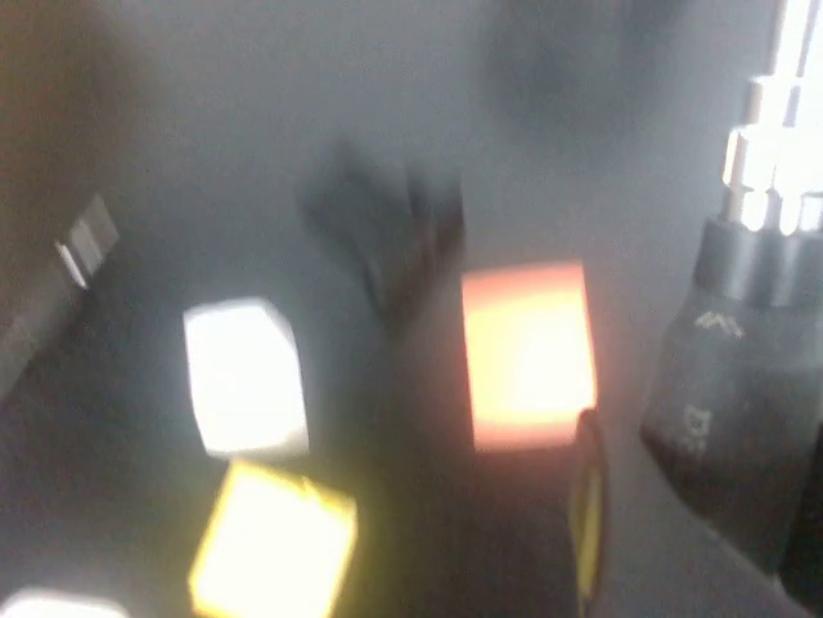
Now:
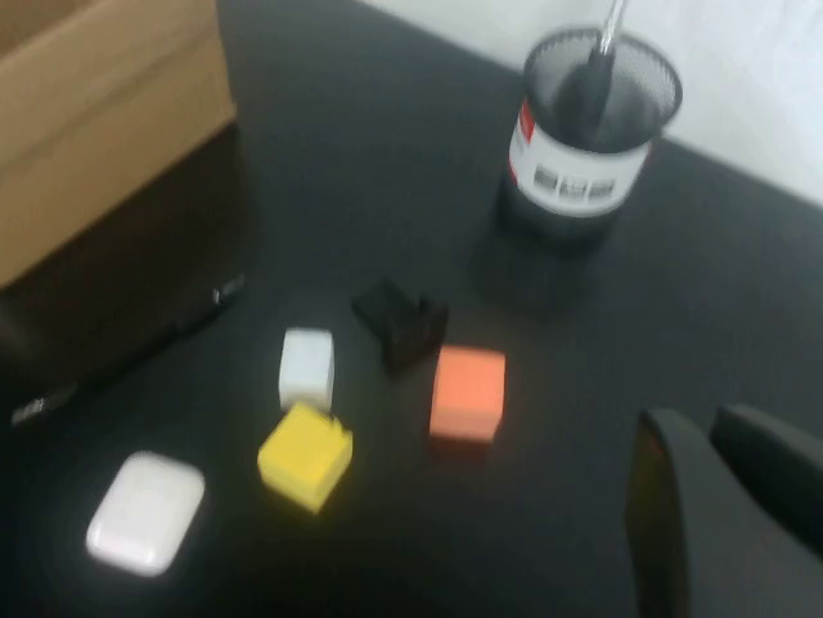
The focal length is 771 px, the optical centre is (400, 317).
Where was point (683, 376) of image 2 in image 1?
out of view
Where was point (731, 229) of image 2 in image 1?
out of view
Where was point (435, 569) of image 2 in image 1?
out of view
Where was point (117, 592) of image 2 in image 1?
out of view
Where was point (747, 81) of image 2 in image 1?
out of view
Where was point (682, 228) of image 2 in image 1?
out of view
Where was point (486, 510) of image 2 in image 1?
out of view
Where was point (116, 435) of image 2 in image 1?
out of view
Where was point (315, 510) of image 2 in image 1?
out of view
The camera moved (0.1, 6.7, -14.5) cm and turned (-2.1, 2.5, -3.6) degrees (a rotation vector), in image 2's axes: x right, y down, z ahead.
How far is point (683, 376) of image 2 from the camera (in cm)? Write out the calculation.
In image 1: out of view, so can't triangulate
Depth ≈ 46.2 cm
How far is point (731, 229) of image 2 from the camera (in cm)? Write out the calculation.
In image 1: out of view, so can't triangulate
Depth ≈ 52.4 cm
